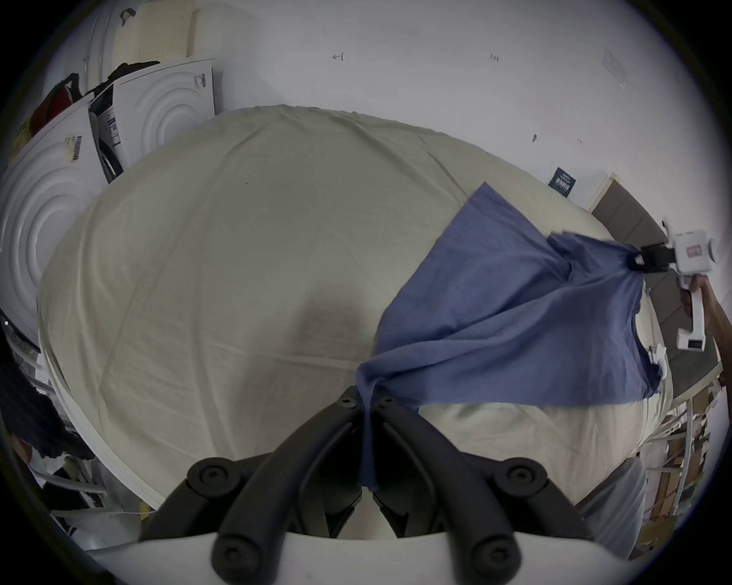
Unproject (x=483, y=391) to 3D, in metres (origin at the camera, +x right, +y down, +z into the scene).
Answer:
(0.094, 0.079, 0.146)

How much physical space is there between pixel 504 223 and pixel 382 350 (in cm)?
29.7

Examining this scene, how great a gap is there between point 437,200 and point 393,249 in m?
0.142

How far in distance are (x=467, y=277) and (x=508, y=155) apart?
3.530 feet

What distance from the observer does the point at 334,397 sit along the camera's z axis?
0.137m

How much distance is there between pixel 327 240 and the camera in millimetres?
213

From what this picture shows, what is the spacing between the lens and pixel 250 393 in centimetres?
12.8

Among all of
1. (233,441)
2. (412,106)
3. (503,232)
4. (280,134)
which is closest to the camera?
(233,441)

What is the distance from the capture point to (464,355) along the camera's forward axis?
0.494ft

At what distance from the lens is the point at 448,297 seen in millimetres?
190

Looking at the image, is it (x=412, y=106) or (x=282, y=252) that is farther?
(x=412, y=106)

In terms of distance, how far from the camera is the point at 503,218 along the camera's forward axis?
306mm

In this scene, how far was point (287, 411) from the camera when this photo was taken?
0.416 feet

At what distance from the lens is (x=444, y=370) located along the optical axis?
14.3cm

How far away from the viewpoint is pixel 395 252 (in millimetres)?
218

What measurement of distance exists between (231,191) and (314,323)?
235mm

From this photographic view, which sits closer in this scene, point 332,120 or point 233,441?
point 233,441

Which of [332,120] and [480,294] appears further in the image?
[332,120]

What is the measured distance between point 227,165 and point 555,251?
0.597 m

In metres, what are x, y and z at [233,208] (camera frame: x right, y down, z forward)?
(-0.163, -0.105, 0.223)

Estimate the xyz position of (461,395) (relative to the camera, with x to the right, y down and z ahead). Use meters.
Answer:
(0.072, 0.077, 0.142)

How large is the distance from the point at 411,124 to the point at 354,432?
1098 mm

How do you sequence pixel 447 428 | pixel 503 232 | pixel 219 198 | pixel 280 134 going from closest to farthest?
1. pixel 447 428
2. pixel 219 198
3. pixel 503 232
4. pixel 280 134
